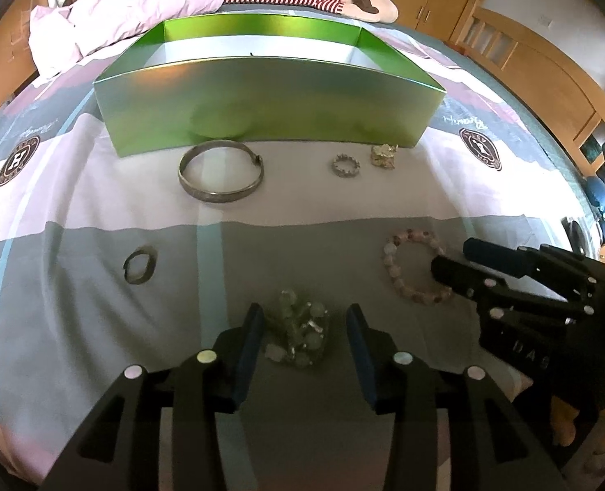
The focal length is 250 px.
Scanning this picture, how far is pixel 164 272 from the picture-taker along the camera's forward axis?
4.86 inches

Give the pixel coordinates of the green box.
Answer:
[262, 105]

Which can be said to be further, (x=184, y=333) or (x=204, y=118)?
(x=204, y=118)

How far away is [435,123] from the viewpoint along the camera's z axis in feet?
0.890

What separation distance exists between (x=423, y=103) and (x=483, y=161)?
0.526 ft

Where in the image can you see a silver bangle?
(220,176)

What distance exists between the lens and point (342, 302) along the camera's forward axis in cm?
13.5

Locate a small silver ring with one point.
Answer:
(345,165)

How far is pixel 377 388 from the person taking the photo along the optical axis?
6.6 centimetres

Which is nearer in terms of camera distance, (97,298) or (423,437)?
(423,437)

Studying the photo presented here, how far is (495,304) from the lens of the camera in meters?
0.094

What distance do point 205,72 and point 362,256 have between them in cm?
15.3

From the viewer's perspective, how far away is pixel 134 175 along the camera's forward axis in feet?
0.492

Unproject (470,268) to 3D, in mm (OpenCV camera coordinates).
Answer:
(100, 14, 126)

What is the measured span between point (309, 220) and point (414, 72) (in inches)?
7.71

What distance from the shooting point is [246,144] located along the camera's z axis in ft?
0.599

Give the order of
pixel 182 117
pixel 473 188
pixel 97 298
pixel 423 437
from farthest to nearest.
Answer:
pixel 473 188 > pixel 182 117 > pixel 97 298 > pixel 423 437

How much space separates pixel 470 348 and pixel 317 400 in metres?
0.109

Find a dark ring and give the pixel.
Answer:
(139, 265)

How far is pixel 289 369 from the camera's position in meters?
0.112

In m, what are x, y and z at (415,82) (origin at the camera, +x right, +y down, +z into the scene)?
(0.088, -0.127, 0.153)
